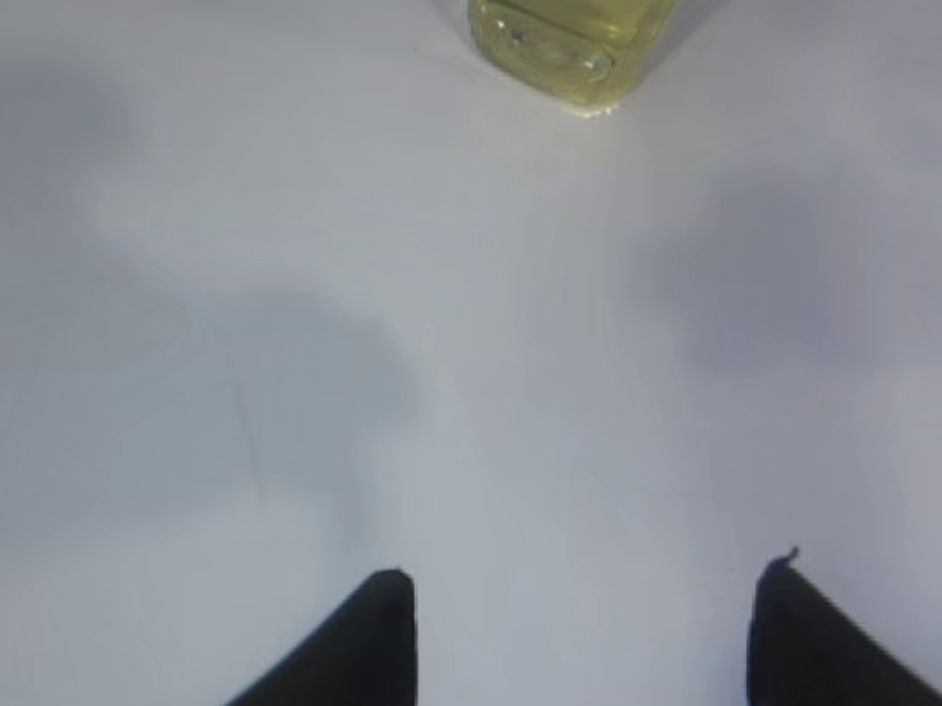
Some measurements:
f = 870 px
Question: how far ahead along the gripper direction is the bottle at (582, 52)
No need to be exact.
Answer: 0.18 meters

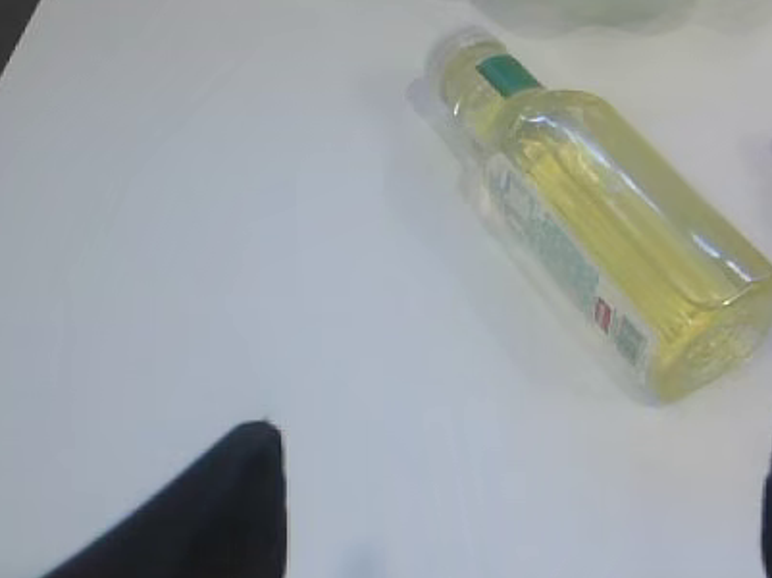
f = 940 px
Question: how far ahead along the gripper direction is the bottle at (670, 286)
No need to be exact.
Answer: 0.23 meters

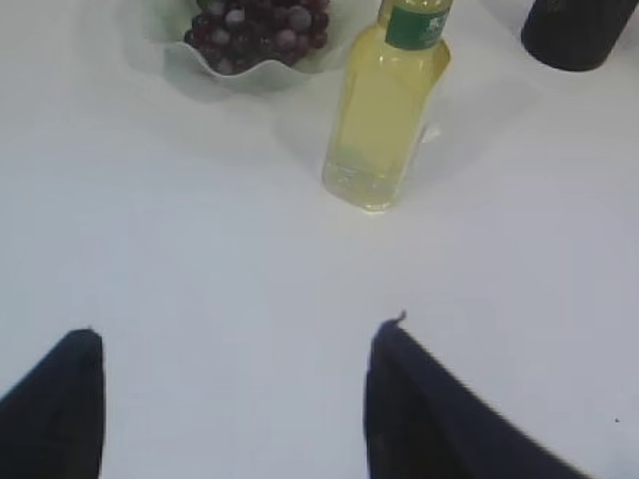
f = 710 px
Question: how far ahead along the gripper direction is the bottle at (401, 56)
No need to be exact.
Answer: 0.34 meters

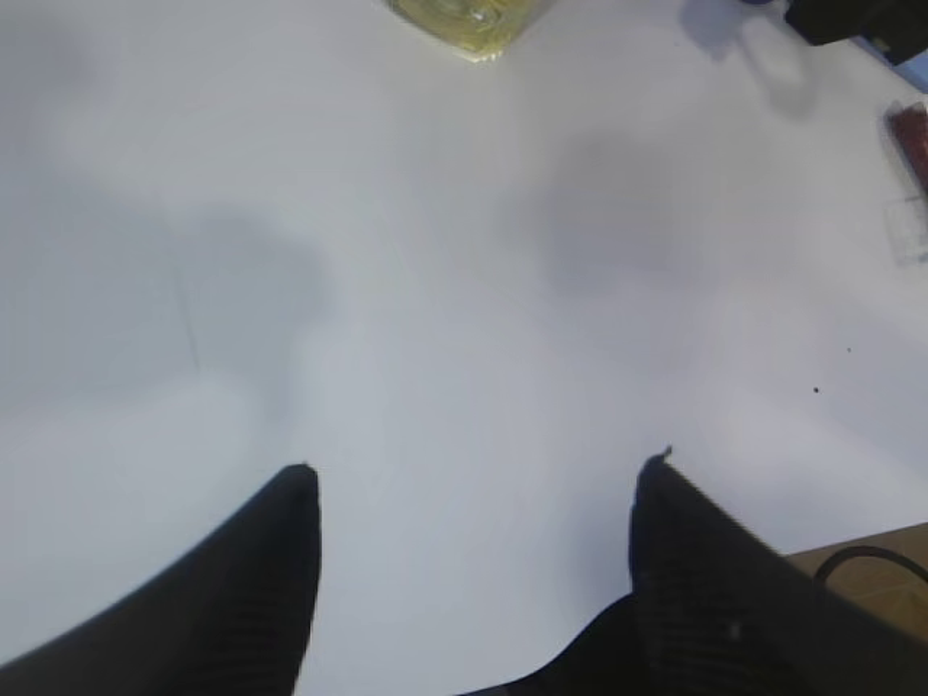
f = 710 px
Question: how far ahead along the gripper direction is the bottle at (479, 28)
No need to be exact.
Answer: 0.21 meters

